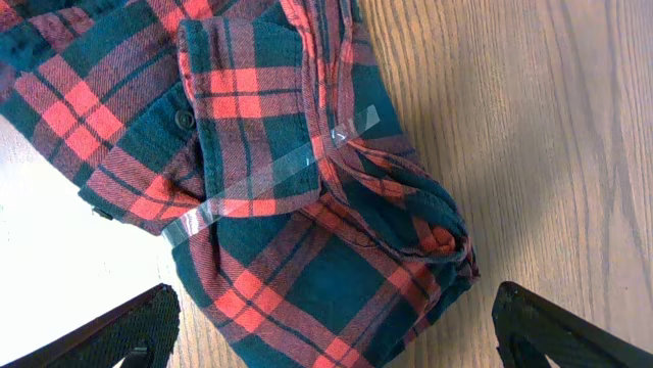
closer to viewer the spot at column 176, row 24 vs the spot at column 497, row 220: The spot at column 176, row 24.
extra camera distance the spot at column 73, row 263 compared to the spot at column 128, row 48: 4.6 centimeters.
direct distance the spot at column 222, row 18–the spot at column 73, row 263: 17.5 centimeters.
lens-to-spot at column 560, row 331 distance: 6.6 centimeters.
